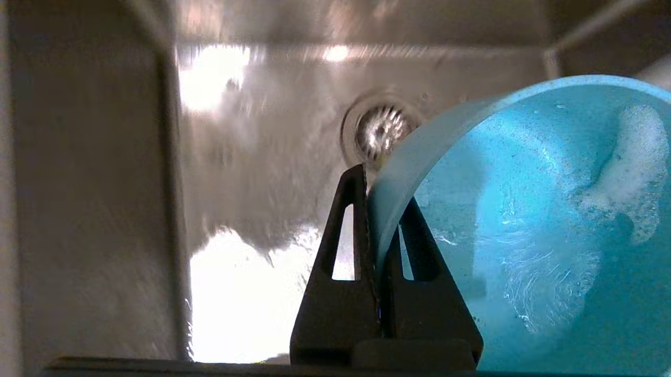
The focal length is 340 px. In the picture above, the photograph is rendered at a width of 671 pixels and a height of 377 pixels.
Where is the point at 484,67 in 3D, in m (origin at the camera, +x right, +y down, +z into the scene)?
(0.180, -0.155, 0.416)

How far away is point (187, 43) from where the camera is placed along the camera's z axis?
34.6 cm

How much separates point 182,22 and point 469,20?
29.1 centimetres

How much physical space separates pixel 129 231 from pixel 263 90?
0.201 metres

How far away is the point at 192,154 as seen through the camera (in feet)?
1.149

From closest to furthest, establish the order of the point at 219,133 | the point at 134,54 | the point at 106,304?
1. the point at 106,304
2. the point at 134,54
3. the point at 219,133

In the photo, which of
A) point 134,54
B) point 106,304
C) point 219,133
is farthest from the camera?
point 219,133

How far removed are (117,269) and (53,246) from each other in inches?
2.48

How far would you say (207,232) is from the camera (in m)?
0.348

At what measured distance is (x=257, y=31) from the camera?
1.128 ft

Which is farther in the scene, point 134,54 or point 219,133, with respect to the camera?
point 219,133

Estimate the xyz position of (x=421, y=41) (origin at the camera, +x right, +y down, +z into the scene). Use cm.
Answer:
(9.6, -17.6, 39.2)

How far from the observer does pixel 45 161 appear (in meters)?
0.160

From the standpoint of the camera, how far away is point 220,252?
1.143ft

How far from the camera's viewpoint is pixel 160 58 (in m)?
0.331

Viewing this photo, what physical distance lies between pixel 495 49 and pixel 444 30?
0.292ft

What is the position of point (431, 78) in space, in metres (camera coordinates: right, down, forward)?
(0.111, -0.137, 0.404)

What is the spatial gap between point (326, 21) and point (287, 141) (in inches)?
5.03

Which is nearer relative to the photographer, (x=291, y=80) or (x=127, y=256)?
(x=127, y=256)

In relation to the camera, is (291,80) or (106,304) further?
(291,80)

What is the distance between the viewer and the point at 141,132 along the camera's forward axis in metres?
0.277

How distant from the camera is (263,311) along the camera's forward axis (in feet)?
1.153

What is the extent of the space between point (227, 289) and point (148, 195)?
126 millimetres
